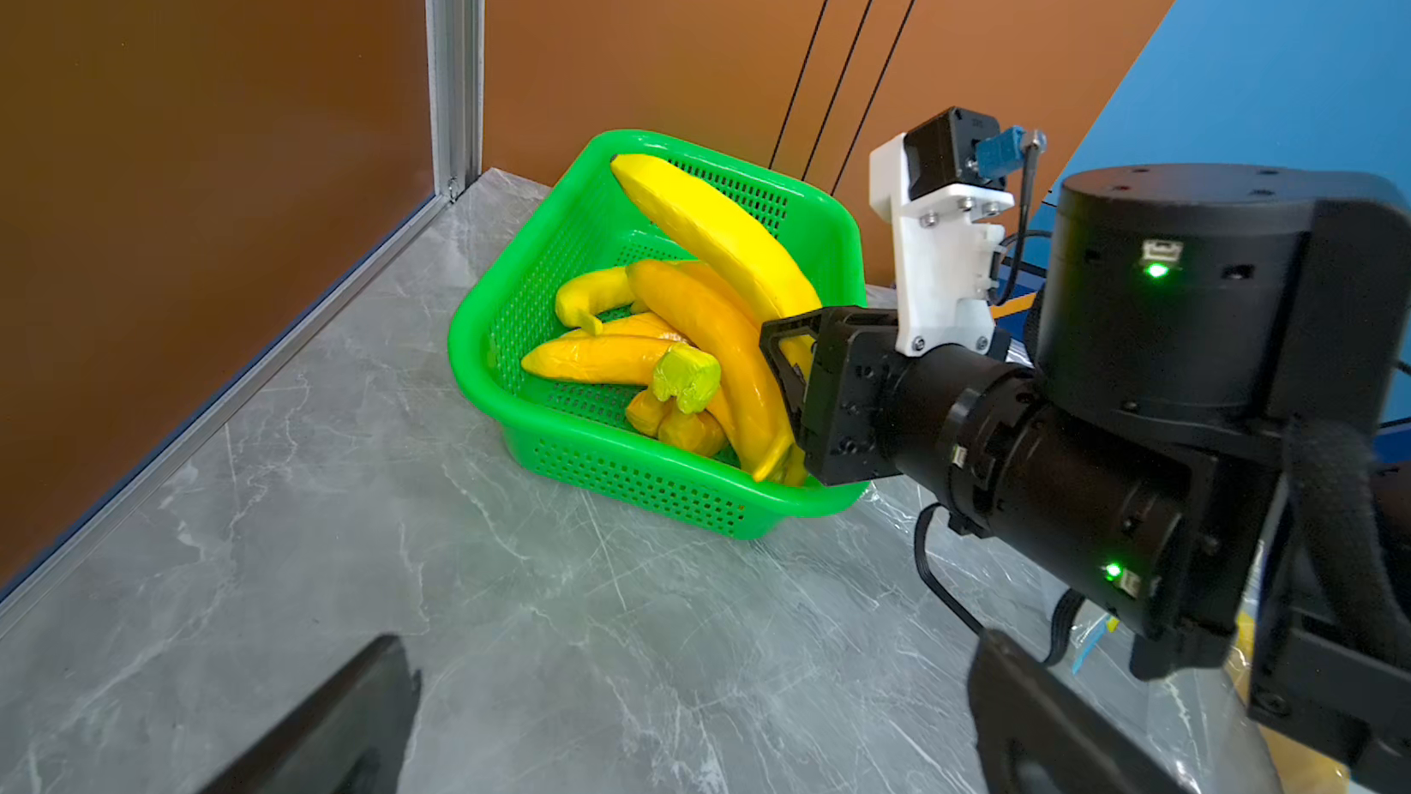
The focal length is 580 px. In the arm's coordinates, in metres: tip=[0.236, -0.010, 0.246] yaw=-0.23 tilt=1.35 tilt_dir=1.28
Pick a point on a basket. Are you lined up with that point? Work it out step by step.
Basket: at (475, 386)
Going straight down, the gripper lands: below the picture
Offset right in the picture ≈ -0.080 m
Offset up in the picture ≈ 0.175 m
Picture right, in the arm's axes = (cos(yaw), sin(yaw)) = (cos(-0.23), sin(-0.23)) = (0.974, -0.228)
Picture up, in the arm's axes = (-sin(yaw), cos(yaw)) = (0.228, 0.974)
Move = offset right × picture right + offset up × picture up = -0.080 × (0.974, -0.228) + 0.175 × (0.228, 0.974) = (-0.038, 0.189) m
Goal = tip + move = (0.236, -0.010) + (-0.038, 0.189) = (0.198, 0.179) m
Distance to move = √((-0.038)² + 0.189²) = 0.193 m
Lined up (within 0.02 m)? 0.193 ≥ 0.02, so no
